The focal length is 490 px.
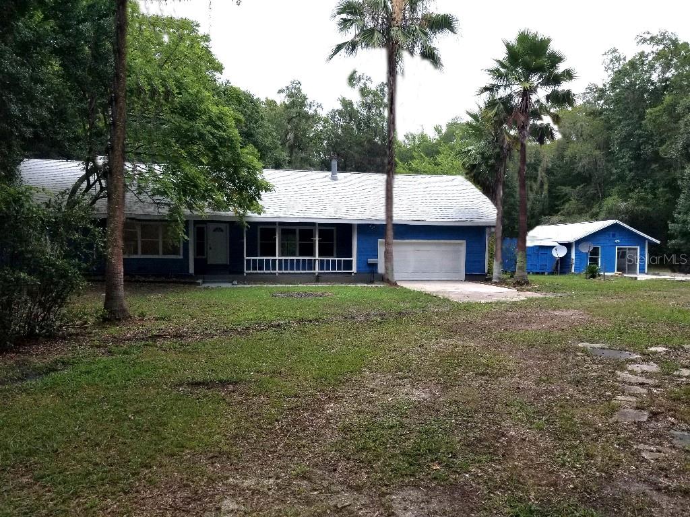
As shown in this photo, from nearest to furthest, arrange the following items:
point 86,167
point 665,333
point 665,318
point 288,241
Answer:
point 665,333 < point 665,318 < point 86,167 < point 288,241

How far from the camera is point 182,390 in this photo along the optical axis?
530cm

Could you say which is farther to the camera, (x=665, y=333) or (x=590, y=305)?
(x=590, y=305)

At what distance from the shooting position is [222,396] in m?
5.08

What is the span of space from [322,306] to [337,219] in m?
7.52

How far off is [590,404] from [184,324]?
6915mm

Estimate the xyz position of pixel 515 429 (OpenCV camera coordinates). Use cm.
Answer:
(148, 149, 427)

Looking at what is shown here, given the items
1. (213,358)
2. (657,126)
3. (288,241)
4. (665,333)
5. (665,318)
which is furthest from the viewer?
(657,126)

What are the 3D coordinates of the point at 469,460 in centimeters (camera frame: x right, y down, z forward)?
(94, 151, 367)

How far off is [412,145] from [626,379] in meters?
48.8

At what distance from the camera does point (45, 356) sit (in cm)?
673

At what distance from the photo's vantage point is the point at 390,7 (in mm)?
15672

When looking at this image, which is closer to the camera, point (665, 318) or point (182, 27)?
point (665, 318)

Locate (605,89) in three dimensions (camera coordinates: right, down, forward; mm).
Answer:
(22767, -14756, 42844)

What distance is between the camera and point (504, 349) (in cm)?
744

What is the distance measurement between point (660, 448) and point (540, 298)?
10745mm

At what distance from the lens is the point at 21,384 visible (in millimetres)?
5484

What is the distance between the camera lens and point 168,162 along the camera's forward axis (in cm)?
1396

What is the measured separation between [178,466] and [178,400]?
1.46 metres

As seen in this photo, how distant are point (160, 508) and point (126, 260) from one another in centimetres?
1660

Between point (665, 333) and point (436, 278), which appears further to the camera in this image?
point (436, 278)

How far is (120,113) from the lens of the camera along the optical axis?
9.07 meters

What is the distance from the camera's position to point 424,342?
7891mm
